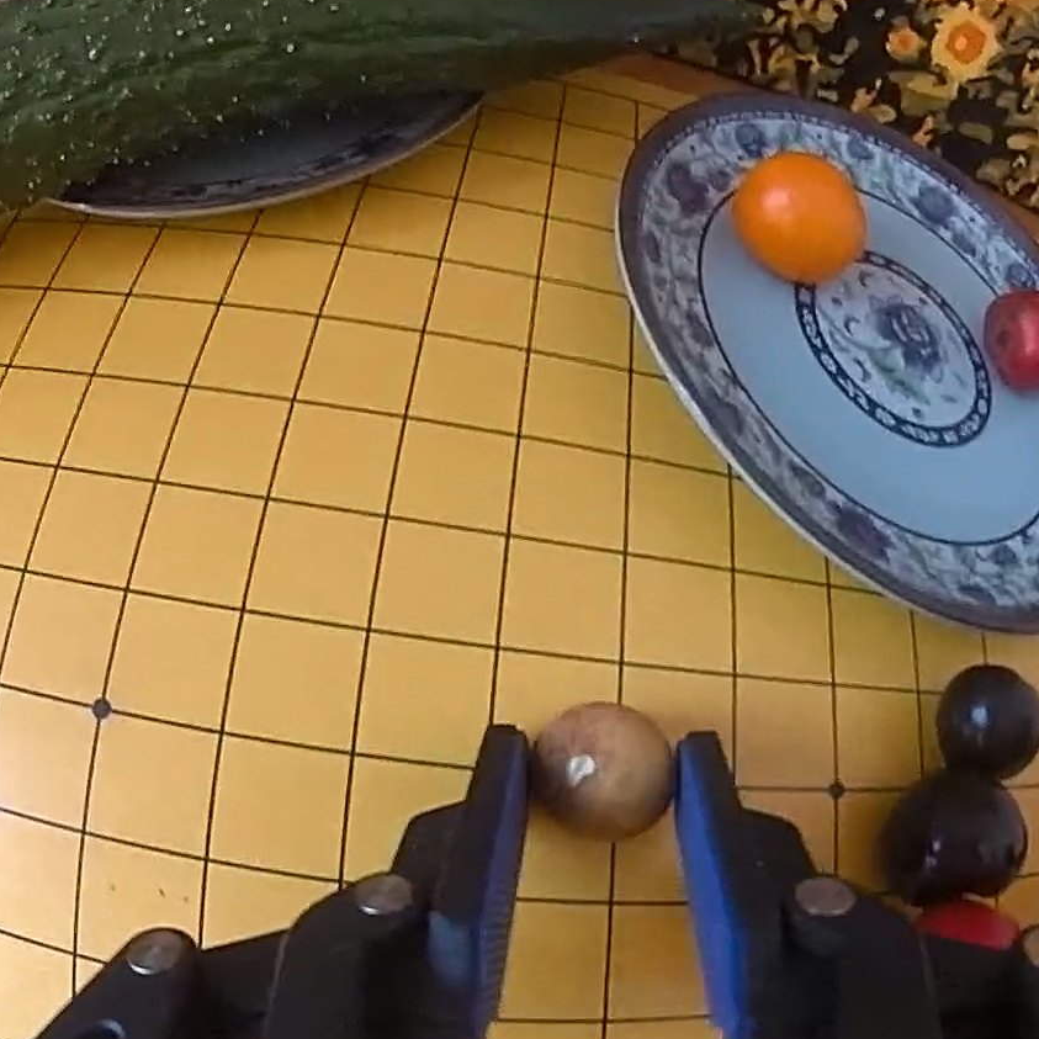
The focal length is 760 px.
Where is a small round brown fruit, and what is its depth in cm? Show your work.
Position in the image: (600, 763)
Edge pixels: (602, 703), (602, 838)
Apparent size = 838 − 703 = 135 px
Actual size ≈ 2.2 cm
Distance from the camera = focal length × actual size / apparent size = 760 × 2.2 / 135 = 12.4 cm
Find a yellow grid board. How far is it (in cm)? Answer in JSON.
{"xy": [327, 486], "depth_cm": 13.8}
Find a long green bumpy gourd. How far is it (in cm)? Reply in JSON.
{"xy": [546, 12], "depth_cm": 14.9}
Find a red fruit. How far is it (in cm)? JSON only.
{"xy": [1032, 329], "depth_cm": 18.0}
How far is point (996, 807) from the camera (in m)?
0.125
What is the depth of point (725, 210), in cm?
18.9
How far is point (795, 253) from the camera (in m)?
0.169
